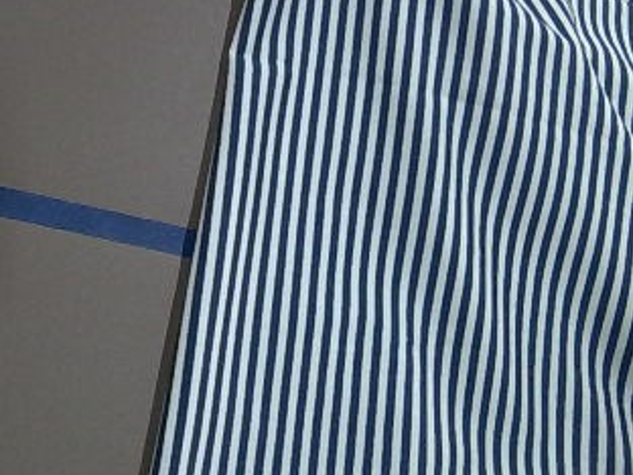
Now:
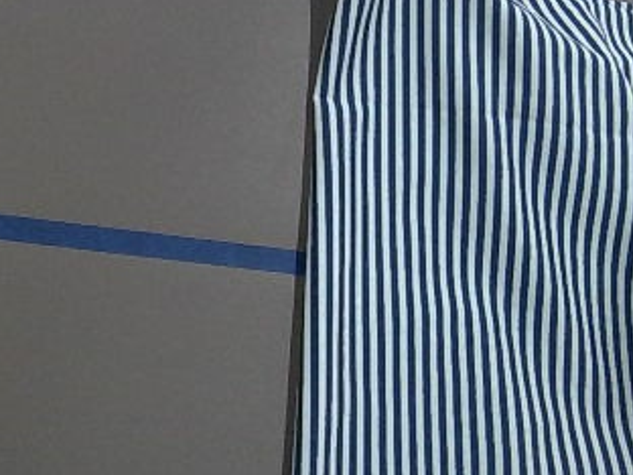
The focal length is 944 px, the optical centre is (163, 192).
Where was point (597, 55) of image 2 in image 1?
[563, 40]
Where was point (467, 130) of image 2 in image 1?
[403, 108]
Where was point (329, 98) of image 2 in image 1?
[247, 54]
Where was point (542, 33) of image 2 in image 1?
[503, 7]
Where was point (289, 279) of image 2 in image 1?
[173, 260]
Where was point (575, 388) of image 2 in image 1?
[492, 418]
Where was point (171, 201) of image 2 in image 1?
[43, 155]
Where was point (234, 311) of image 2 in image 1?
[102, 291]
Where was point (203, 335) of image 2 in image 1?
[62, 316]
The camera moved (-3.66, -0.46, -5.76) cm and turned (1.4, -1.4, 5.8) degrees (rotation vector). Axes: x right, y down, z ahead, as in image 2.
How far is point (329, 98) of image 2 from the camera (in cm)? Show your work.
Same point in image 1: (247, 54)
Lens distortion: small
With the camera's turn undone = (247, 54) rotated by (-1.4, 1.4, -5.8) degrees = (257, 68)
Shift in x = 257 - 329 = -72 px
Pixels from centre = 257 - 163 = 94 px
Depth = (focal length * move right - pixels from centre * move ahead) / shift = (944 * (-3.66) - 94 * (-5.76)) / (-72) = (-3455.04 - (-541.44)) / (-72) = -2913.6 / (-72) = 40.5 cm
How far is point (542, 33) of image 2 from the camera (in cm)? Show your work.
Same point in image 1: (503, 7)
Lens distortion: small
With the camera's turn undone = (503, 7) rotated by (-1.4, 1.4, -5.8) degrees = (508, -5)
Shift in y = -5 - 33 = -38 px
Pixels from centre = -5 - 192 = -197 px
Depth = (focal length * move down - pixels from centre * move ahead) / shift = (944 * (-0.46) - (-197) * (-5.76)) / (-38) = (-434.24 - 1134.72) / (-38) = -1568.96 / (-38) = 41.3 cm
